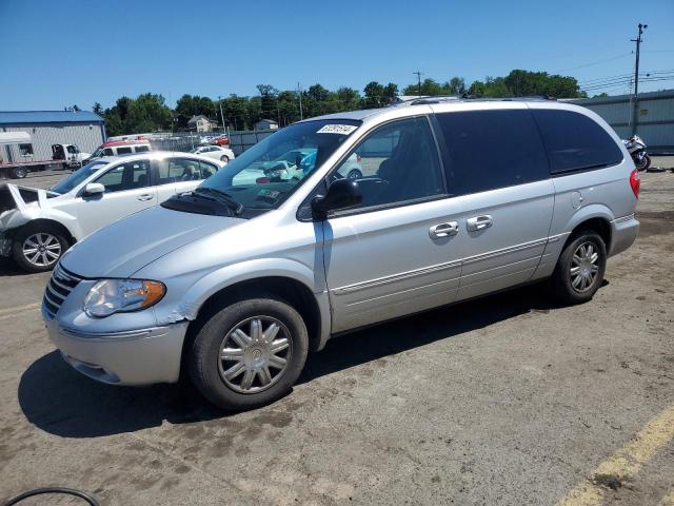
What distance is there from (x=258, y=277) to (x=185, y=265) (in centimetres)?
44

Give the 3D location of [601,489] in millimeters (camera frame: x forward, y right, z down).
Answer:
(2553, 1265, 1129)

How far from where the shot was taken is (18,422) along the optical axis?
3463 millimetres

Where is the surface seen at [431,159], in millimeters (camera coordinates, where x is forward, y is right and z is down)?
(4016, 708, -700)

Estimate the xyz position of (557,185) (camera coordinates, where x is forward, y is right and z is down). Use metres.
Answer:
(4.55, 1.88, -0.58)

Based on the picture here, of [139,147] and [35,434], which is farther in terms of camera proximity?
[139,147]

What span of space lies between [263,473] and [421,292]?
1782mm

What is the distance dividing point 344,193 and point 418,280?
965 mm

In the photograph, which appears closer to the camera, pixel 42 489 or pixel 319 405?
pixel 42 489

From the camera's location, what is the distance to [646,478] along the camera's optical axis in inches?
103

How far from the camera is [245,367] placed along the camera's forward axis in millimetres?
3342

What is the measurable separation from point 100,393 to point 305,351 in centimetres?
152

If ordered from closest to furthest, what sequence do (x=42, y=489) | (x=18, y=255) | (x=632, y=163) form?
1. (x=42, y=489)
2. (x=632, y=163)
3. (x=18, y=255)

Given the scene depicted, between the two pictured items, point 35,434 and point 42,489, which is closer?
point 42,489

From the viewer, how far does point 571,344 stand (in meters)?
4.21

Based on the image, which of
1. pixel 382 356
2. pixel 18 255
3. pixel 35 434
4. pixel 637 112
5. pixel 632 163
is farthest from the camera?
pixel 637 112

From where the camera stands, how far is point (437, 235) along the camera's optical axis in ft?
12.8

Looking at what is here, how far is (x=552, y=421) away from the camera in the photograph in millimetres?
3148

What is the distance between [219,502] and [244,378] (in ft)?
2.84

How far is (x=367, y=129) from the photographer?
380 centimetres

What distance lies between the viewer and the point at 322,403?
3498 mm

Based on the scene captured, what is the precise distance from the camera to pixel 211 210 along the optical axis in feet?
12.1

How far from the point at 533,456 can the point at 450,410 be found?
61cm
